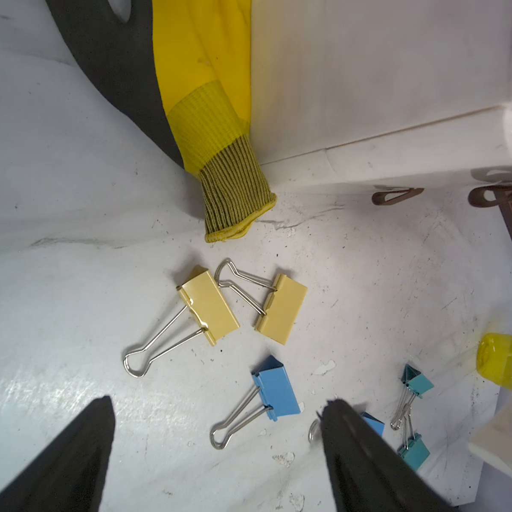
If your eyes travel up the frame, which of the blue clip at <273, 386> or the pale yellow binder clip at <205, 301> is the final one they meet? The pale yellow binder clip
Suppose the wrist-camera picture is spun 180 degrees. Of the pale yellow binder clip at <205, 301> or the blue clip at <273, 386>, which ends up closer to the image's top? The blue clip
